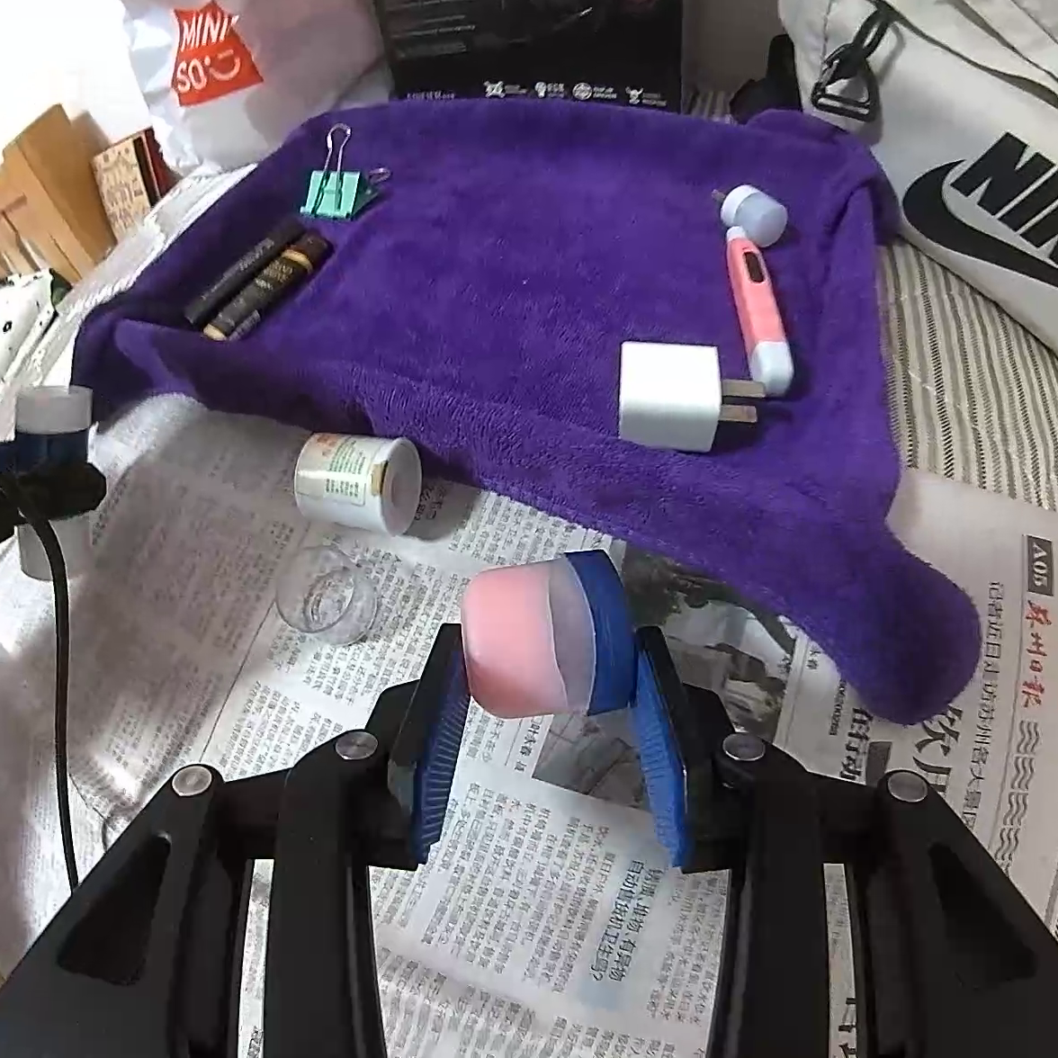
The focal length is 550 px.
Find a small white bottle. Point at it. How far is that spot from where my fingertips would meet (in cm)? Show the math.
Where the fingertips would meet: pixel (555, 652), depth ≈ 12.9 cm
Small white bottle: pixel (359, 483), depth ≈ 15.0 cm
Forward = object depth - fingertip depth = 15.0 - 12.9 = 2.1 cm
Right of the fingertips ≈ -5.5 cm
Down from the fingertips ≈ -4.1 cm
Straight-line distance = √(forward² + right² + down²) = √(2.1² + (-5.5)² + (-4.1)²) = 7.2 cm
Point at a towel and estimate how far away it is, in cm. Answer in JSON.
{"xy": [541, 274], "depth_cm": 21.8}
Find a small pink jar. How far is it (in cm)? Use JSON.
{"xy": [521, 645], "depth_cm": 10.8}
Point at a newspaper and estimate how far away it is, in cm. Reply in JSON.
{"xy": [541, 924], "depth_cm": 11.2}
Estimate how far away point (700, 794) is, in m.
0.070
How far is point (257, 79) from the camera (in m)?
0.257
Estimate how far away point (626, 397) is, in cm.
15.2
